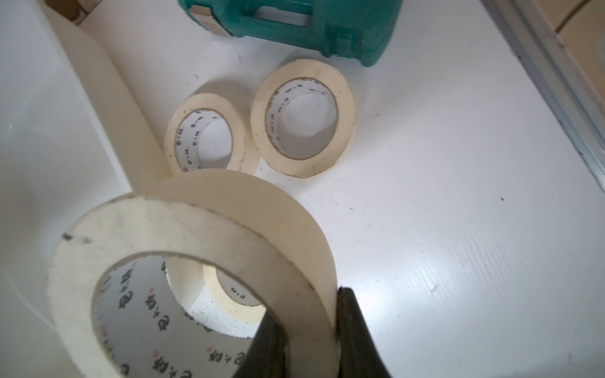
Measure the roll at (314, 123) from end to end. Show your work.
Real span ≈ 11.3 cm
Opposite edges: (256, 94), (349, 141)
Span in pixels = √((349 - 256)² + (141 - 94)²) = 104 px
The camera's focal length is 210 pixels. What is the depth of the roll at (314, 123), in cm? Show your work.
Distance from the camera = focal length × real span / span in pixels = 210 × 11.3 / 104 = 22.8 cm
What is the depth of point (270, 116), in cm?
24.7
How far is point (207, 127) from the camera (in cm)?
29.0
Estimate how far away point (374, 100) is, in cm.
24.3
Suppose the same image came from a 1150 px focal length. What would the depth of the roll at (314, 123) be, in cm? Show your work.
Distance from the camera = focal length × real span / span in pixels = 1150 × 11.3 / 104 = 125.0 cm
